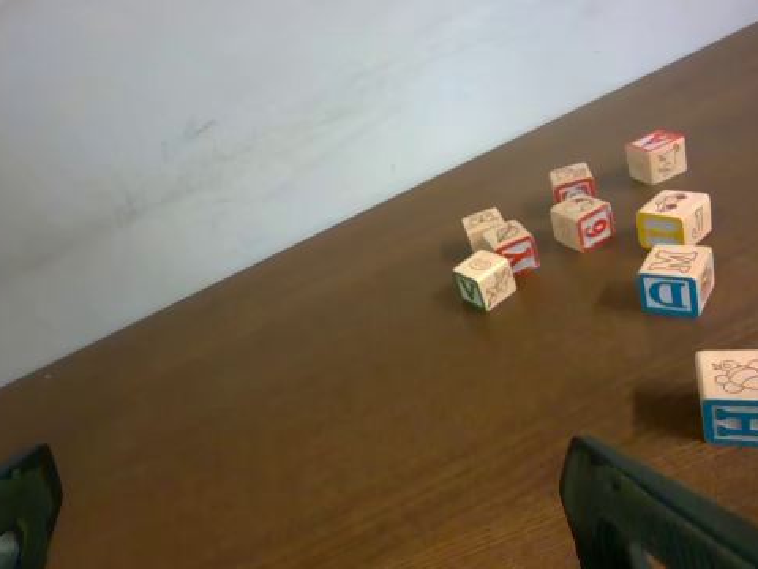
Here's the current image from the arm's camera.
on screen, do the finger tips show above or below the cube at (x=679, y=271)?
below
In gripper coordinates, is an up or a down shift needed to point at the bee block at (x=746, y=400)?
down
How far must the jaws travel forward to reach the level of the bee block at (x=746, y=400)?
approximately 0.102 m
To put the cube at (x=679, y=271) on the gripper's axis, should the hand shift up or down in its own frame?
down
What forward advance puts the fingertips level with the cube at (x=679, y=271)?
approximately 0.196 m
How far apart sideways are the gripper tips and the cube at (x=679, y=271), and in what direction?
0.210 m to the right
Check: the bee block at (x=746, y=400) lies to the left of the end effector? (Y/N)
N
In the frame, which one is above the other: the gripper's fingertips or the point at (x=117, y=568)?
the gripper's fingertips
